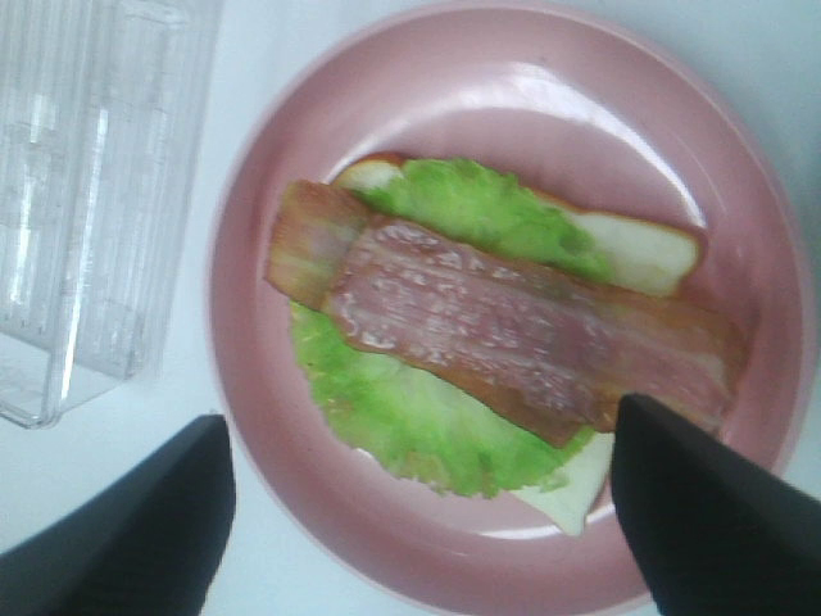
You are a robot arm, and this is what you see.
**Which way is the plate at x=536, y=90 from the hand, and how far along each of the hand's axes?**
Right by 48mm, then up by 55mm, then forward by 136mm

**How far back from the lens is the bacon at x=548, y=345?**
203mm

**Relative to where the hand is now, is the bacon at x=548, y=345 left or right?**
Right

